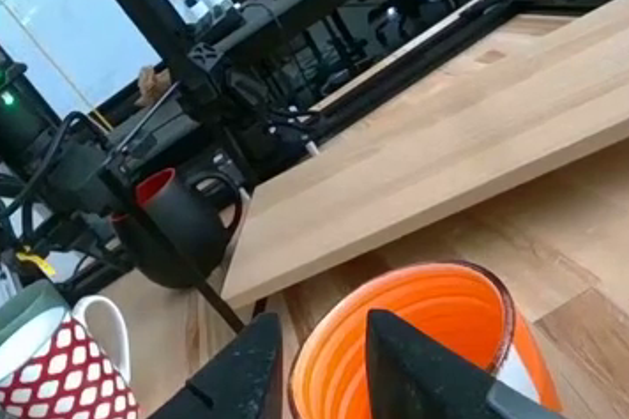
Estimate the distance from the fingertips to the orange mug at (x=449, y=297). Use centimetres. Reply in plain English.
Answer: The separation between the fingertips and the orange mug at (x=449, y=297) measures 13.4 centimetres.
